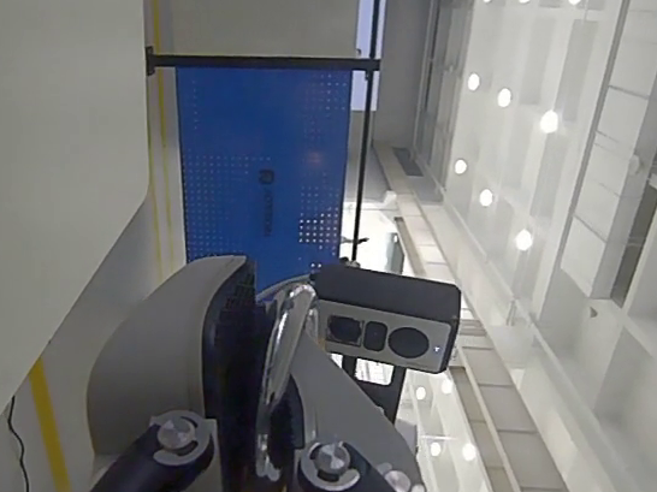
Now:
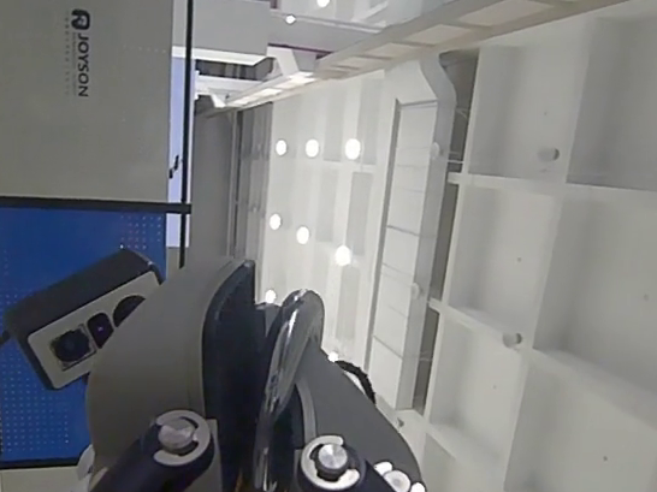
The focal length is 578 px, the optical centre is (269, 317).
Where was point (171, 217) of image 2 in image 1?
[358, 75]
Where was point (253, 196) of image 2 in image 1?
[450, 52]
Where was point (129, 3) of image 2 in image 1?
out of view
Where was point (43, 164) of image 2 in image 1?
[230, 20]
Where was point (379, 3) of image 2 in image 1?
out of view
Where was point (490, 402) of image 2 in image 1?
out of view
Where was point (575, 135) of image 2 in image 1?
out of view
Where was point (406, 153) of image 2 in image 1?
out of view
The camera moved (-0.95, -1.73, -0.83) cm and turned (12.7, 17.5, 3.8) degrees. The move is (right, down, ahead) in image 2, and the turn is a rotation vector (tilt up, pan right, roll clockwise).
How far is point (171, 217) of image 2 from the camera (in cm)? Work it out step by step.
In image 1: (358, 75)
Lens distortion: small
Without the rotation = (358, 75) rotated by (-12.7, -17.5, -3.8) degrees = (168, 216)
Parallax in x = 168 - 171 = -3 px, too small to triangulate
Depth by eye: about 291.2 cm
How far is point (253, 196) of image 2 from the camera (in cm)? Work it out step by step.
In image 1: (450, 52)
Lens distortion: small
Without the rotation = (450, 52) rotated by (-12.7, -17.5, -3.8) degrees = (250, 198)
Parallax in x = 250 - 253 = -3 px, too small to triangulate
Depth by eye: about 817.8 cm
